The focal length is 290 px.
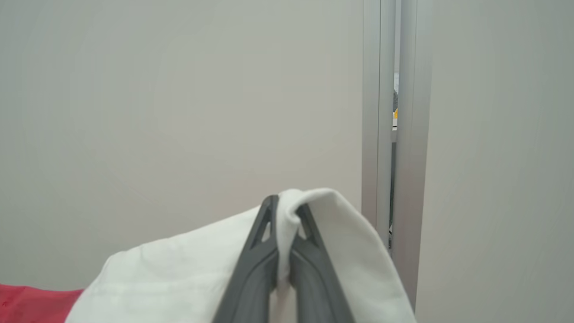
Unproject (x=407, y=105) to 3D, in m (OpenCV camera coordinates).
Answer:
(0.145, -0.068, 0.354)

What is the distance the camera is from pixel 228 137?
1.416ft

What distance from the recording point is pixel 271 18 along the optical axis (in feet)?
1.245

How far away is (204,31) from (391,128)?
0.291m

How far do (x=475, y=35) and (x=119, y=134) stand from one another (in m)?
0.533

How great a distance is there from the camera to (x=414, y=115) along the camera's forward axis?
35.2 centimetres

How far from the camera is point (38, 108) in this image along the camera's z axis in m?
0.540

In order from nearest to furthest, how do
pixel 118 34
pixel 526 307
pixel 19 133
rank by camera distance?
1. pixel 526 307
2. pixel 118 34
3. pixel 19 133

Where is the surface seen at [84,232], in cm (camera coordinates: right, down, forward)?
(-40.0, 14.0, 56.8)

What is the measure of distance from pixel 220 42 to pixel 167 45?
0.091 metres

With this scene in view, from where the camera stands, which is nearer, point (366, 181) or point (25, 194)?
point (366, 181)

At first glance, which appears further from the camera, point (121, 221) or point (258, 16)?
point (121, 221)

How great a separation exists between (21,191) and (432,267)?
31.35 inches

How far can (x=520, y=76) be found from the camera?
0.309m

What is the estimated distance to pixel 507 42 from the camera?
30.8 centimetres

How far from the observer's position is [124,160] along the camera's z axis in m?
0.502

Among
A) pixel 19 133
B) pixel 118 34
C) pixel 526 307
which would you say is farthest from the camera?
pixel 19 133

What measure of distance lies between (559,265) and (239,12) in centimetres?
48.8

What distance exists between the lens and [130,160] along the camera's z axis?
1.635 feet

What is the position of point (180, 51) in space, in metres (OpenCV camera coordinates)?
(-0.159, -0.165, 0.428)

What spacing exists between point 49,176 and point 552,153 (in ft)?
2.641

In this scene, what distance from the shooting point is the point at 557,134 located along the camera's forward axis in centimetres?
30.4

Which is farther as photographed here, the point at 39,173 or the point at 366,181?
the point at 39,173
